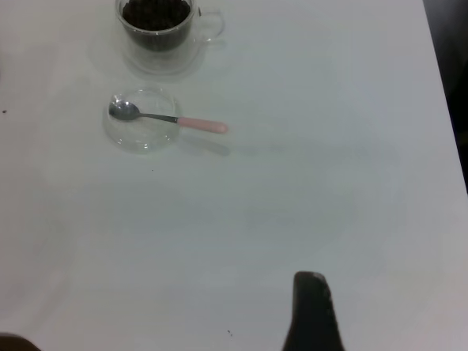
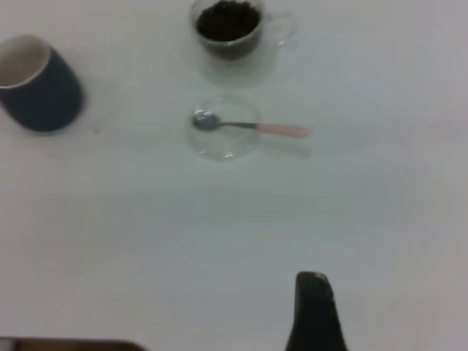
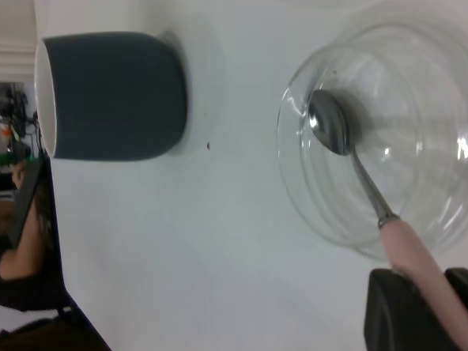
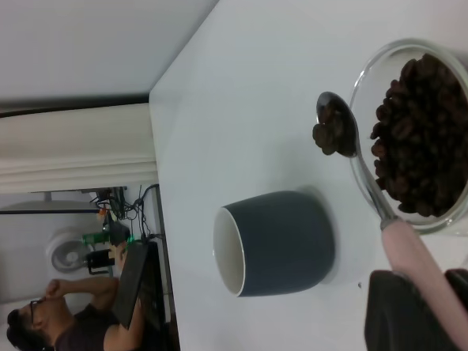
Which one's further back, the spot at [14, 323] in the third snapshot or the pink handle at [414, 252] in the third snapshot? The spot at [14, 323] in the third snapshot.
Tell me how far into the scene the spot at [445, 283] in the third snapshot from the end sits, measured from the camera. 17.6 inches.
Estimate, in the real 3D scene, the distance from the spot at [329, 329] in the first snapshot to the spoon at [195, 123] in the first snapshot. 17.5 inches.
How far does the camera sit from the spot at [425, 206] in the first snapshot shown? 20.1 inches.
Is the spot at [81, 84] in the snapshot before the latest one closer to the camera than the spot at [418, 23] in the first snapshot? Yes.
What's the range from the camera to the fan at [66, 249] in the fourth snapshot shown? 112.2 inches.
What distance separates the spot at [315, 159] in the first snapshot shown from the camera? 21.0 inches.
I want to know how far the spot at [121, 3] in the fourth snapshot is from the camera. 24.2 inches.
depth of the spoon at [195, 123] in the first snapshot 20.7 inches.
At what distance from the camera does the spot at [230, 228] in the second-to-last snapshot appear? 12.1 inches.
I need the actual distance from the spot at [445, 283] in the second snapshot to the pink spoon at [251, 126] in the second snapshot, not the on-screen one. 10.1 inches.
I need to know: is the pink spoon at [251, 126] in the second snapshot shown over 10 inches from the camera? Yes.
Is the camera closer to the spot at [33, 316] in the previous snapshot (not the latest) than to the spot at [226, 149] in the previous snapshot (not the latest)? No.
